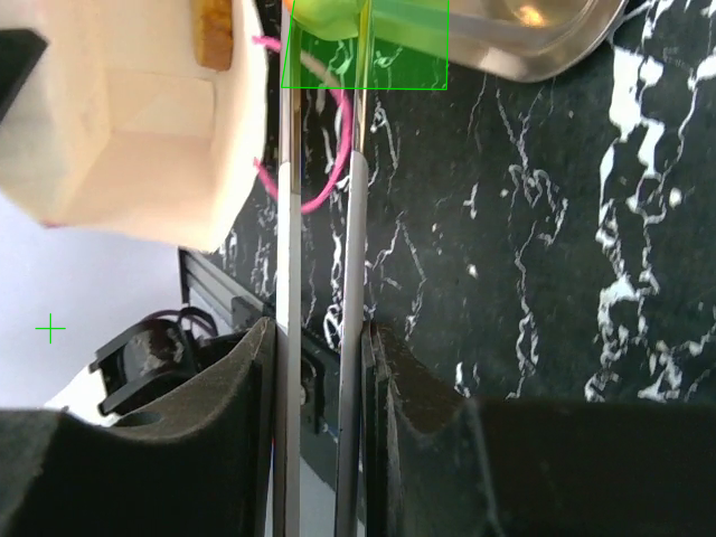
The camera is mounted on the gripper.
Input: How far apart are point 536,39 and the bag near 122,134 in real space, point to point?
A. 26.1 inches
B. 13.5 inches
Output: B. 13.5 inches
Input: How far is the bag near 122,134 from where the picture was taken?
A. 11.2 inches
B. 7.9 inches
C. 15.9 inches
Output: C. 15.9 inches
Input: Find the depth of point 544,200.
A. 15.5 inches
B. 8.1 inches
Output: B. 8.1 inches
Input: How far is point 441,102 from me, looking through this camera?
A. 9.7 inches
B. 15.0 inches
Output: A. 9.7 inches
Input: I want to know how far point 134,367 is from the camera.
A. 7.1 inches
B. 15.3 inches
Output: B. 15.3 inches
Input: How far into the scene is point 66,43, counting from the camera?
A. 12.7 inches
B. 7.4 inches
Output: A. 12.7 inches
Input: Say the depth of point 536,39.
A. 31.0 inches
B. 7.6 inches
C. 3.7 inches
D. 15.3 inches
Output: B. 7.6 inches
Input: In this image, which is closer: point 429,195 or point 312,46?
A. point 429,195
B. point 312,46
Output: A. point 429,195
